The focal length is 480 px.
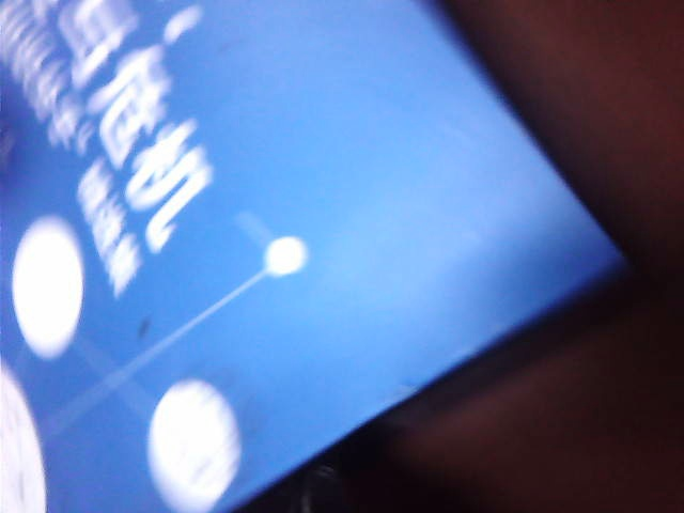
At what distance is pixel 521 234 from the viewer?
90 millimetres

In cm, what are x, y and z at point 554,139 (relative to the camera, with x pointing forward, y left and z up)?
(9.3, -3.9, 2.2)

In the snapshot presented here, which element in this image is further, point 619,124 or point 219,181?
point 219,181

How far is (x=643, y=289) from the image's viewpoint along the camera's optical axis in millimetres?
87

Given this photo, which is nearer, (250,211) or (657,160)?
(657,160)

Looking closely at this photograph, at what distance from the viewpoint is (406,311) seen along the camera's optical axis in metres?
0.097

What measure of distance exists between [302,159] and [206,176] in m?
0.027

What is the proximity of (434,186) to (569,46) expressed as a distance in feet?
0.117

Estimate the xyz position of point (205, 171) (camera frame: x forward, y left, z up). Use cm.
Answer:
(12.1, 3.5, 2.1)

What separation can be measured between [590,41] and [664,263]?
4.3 centimetres

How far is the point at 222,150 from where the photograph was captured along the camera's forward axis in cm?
11.9

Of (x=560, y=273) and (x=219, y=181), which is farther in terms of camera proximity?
(x=219, y=181)

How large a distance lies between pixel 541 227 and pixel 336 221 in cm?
4.1

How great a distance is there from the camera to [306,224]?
0.353 ft

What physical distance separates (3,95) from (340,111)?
0.402 ft

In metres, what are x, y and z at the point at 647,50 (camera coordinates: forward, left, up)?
(0.086, -0.053, 0.036)

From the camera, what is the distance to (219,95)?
12.1 centimetres

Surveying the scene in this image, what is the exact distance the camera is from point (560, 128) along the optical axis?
0.303 ft

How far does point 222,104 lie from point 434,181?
5.8 cm

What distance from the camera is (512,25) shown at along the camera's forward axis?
0.097 m

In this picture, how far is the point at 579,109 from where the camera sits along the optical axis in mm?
91
